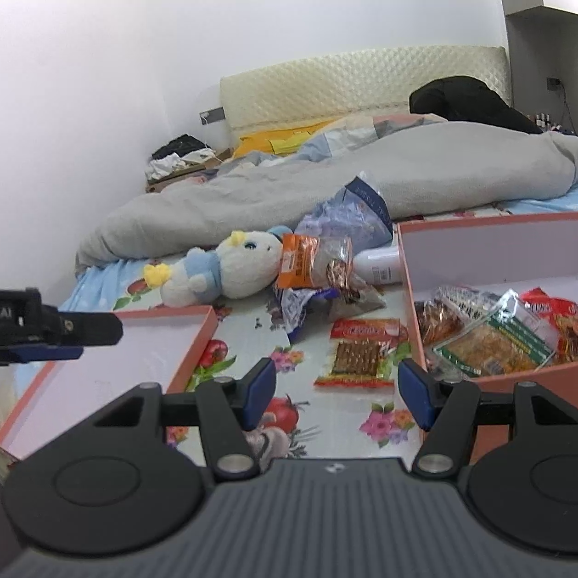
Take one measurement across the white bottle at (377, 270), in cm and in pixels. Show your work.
True size ≈ 5.7 cm
Opposite edges: (374, 249), (379, 284)
Size in pixels = √((379 - 374)² + (284 - 249)²) = 35 px
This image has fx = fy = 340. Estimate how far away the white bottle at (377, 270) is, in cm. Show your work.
Depth = focal length × true size / size in pixels = 340 × 5.7 / 35 = 55.4 cm
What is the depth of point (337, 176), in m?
0.841
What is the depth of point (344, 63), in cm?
172.0
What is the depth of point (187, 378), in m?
0.415
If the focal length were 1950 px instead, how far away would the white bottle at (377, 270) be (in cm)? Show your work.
Depth = focal length × true size / size in pixels = 1950 × 5.7 / 35 = 317.6 cm
